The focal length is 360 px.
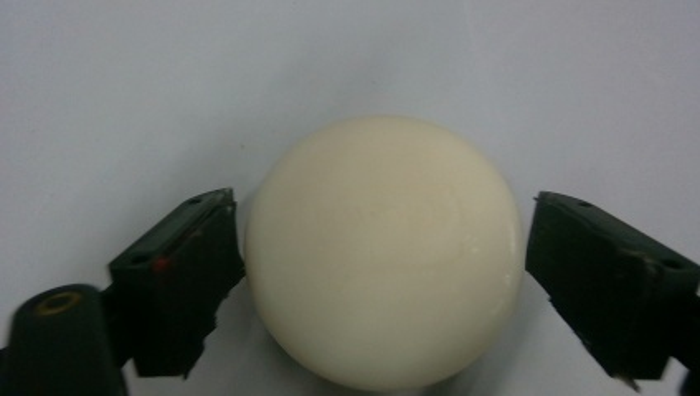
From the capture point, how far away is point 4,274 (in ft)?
0.369

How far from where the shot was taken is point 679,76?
0.450ft

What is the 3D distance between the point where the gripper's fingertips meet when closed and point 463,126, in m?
0.049

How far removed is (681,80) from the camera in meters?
0.137

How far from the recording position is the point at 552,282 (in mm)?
85

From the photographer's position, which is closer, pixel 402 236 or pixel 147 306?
pixel 147 306

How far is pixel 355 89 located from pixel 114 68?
0.302ft

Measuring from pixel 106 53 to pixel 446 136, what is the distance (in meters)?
0.133

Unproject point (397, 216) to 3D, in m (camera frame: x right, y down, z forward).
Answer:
(0.011, 0.004, 0.083)

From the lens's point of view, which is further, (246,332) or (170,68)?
(170,68)

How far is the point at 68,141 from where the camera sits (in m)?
0.126

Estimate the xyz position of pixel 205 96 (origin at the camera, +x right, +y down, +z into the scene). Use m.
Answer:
(-0.053, -0.038, 0.132)

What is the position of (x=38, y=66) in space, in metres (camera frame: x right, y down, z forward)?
(-0.118, -0.050, 0.135)

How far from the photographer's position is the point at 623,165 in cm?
12.6

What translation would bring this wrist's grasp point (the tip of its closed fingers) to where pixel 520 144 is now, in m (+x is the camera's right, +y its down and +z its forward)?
(0.052, -0.027, 0.014)

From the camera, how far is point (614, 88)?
13.5 cm

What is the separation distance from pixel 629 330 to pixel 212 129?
128 millimetres

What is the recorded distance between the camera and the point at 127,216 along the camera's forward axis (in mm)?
118

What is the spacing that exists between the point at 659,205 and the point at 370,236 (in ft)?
0.359

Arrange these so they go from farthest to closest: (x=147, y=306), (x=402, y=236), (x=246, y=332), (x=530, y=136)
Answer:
(x=530, y=136), (x=246, y=332), (x=402, y=236), (x=147, y=306)

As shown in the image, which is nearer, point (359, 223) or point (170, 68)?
point (359, 223)

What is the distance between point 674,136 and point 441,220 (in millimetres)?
111

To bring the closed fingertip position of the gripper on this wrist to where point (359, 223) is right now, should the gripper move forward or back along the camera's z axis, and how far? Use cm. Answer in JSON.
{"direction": "back", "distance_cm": 3.1}

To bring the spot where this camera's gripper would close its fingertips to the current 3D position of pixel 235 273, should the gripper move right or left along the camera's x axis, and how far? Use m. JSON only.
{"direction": "left", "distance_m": 0.038}

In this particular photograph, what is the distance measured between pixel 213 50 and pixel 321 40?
0.137 feet

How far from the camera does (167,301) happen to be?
0.063 meters

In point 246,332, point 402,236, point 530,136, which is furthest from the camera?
point 530,136
